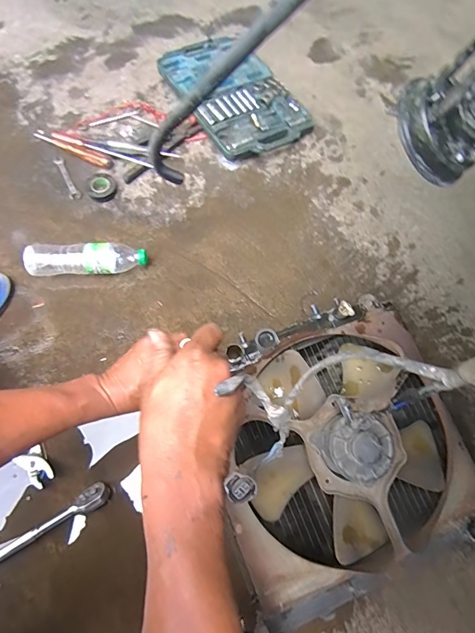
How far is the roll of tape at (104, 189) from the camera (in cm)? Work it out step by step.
Edge pixels: (87, 186), (117, 186)
Physical size parallel to the image plane: about 6.6 cm
Size in pixels = 117 - 87 = 30 px
Focal length: about 390 px
Distance = focal length * physical size / size in pixels = 390 * 6.6 / 30 = 85.8 cm
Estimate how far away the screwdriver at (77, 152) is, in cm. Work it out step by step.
Edge pixels: (33, 134), (112, 165)
Physical size parallel to the image plane: about 19.0 cm
Size in pixels = sqrt((112 - 33)^2 + (165 - 134)^2) = 85 px
Distance = focal length * physical size / size in pixels = 390 * 19.0 / 85 = 87.2 cm
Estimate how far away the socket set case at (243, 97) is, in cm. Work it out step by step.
Edge pixels: (196, 42), (278, 148)
Physical size parallel to the image plane: about 32.6 cm
Size in pixels = sqrt((278 - 196)^2 + (148 - 42)^2) = 134 px
Distance = focal length * physical size / size in pixels = 390 * 32.6 / 134 = 94.9 cm
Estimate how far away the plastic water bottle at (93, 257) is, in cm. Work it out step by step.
Edge pixels: (23, 261), (148, 258)
Physical size parallel to the image plane: about 24.6 cm
Size in pixels = sqrt((148 - 23)^2 + (261 - 258)^2) = 125 px
Distance = focal length * physical size / size in pixels = 390 * 24.6 / 125 = 76.8 cm
